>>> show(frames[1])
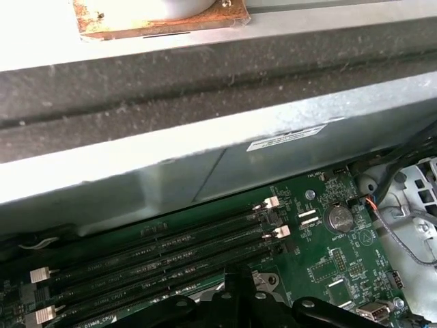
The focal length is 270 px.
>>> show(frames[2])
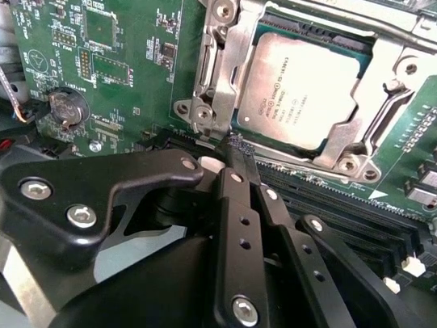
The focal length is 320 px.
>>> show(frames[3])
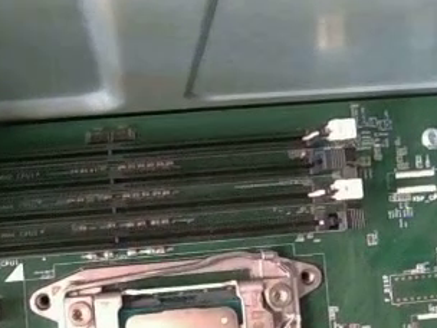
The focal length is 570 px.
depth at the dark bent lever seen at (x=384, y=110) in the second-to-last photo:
125 mm.
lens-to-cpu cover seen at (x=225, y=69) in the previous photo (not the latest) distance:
133 mm.
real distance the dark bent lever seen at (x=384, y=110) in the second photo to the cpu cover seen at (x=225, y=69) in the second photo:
65 mm.
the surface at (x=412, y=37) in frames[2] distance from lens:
110 mm.
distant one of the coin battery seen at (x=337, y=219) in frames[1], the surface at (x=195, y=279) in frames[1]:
The coin battery seen at (x=337, y=219) in frames[1].
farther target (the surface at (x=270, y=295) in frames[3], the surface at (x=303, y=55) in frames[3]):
The surface at (x=270, y=295) in frames[3].
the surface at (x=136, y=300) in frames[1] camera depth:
163 mm.
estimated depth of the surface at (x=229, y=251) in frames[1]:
182 mm.
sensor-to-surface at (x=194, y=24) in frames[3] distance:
136 mm.
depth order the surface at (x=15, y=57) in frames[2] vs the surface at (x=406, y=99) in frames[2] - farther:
The surface at (x=15, y=57) in frames[2].
